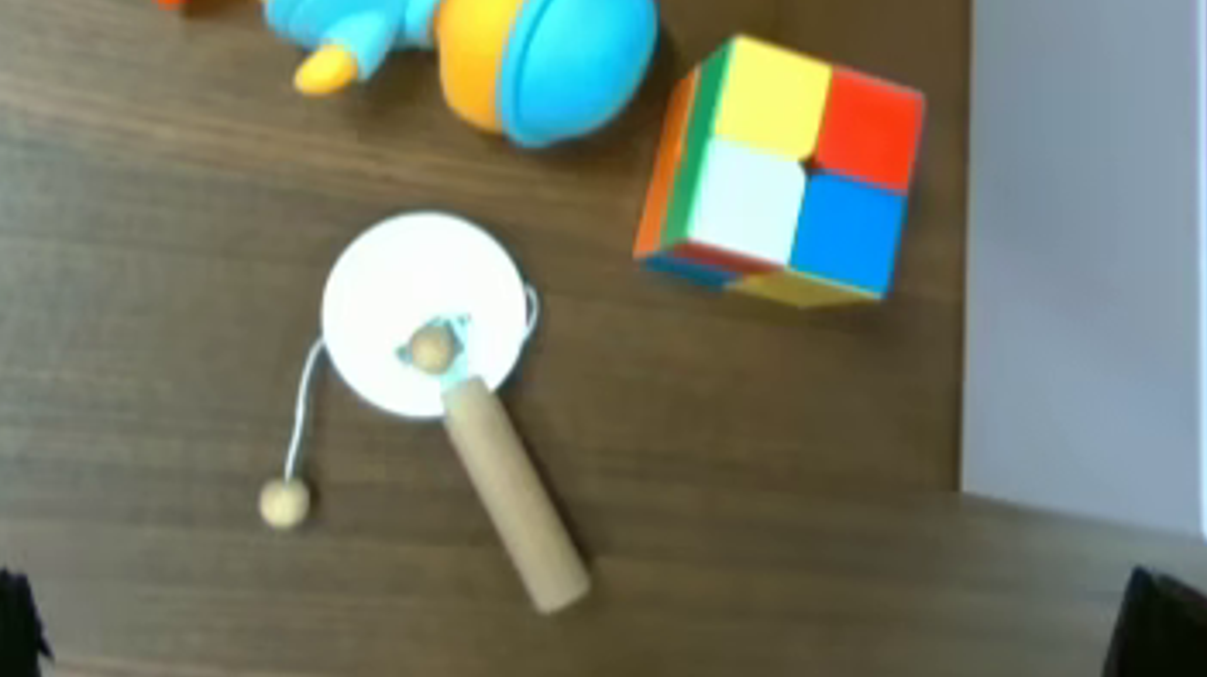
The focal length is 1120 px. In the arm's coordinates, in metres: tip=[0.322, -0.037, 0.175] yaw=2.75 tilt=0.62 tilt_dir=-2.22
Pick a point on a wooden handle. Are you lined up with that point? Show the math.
Wooden handle: at (483, 434)
Spot straight below the gripper: (438, 470)
Offset right in the image ≈ 0.009 m
Offset up in the image ≈ 0.010 m
Image right, in the arm's axes = (cos(yaw), sin(yaw)) = (cos(2.75), sin(2.75)) = (-0.924, 0.382)
Image up, in the arm's axes = (-sin(yaw), cos(yaw)) = (-0.382, -0.924)
Move = offset right × image right + offset up × image up = 0.009 × (-0.924, 0.382) + 0.010 × (-0.382, -0.924) = (-0.012, -0.006) m
Goal = tip + move = (0.322, -0.037) + (-0.012, -0.006) = (0.310, -0.043) m
Distance to move = √((-0.012)² + (-0.006)²) = 0.013 m
Lined up (within 0.02 m)? 0.013 < 0.02, so yes
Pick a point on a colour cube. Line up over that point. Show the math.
Colour cube: at (771, 218)
Spot straight below the gripper: (438, 470)
Offset right in the image ≈ 0.070 m
Offset up in the image ≈ 0.060 m
Image right, in the arm's axes = (cos(yaw), sin(yaw)) = (cos(2.75), sin(2.75)) = (-0.924, 0.382)
Image up, in the arm's axes = (-sin(yaw), cos(yaw)) = (-0.382, -0.924)
Move = offset right × image right + offset up × image up = 0.070 × (-0.924, 0.382) + 0.060 × (-0.382, -0.924) = (-0.088, -0.029) m
Goal = tip + move = (0.322, -0.037) + (-0.088, -0.029) = (0.234, -0.066) m
Distance to move = √((-0.088)² + (-0.029)²) = 0.093 m
Lined up to begin with (within 0.02 m)? 0.093 ≥ 0.02, so no
